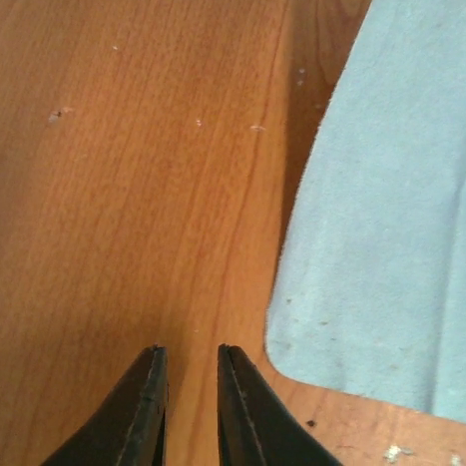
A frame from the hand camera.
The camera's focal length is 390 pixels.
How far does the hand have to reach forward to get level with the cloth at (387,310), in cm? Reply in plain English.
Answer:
Around 2.4 cm to go.
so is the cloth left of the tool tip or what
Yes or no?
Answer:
no
